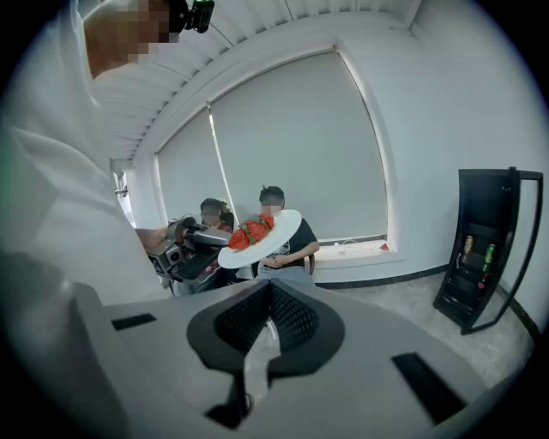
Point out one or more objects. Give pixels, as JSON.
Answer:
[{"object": "plate", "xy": [280, 237]}, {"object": "fridge", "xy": [480, 249]}]

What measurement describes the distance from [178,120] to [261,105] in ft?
4.566

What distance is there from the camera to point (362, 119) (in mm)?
867

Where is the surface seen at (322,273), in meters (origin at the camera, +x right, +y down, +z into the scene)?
(0.471, 0.540, 1.175)

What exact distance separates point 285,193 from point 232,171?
0.709 meters

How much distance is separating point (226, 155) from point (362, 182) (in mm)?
1534

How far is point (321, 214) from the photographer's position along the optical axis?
126.2 cm

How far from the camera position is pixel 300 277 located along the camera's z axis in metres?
0.805

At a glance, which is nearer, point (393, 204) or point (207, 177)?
point (393, 204)

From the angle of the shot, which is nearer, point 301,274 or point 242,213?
point 301,274

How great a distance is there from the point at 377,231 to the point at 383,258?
28.1cm

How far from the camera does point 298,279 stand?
0.791 meters

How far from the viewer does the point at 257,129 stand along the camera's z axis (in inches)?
48.75

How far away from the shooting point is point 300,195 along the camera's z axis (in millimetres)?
1282

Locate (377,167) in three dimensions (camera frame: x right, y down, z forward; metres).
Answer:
(0.918, -0.456, 0.946)

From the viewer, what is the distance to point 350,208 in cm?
113.9

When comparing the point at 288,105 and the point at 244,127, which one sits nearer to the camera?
the point at 288,105

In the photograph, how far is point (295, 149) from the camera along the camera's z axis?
1170mm
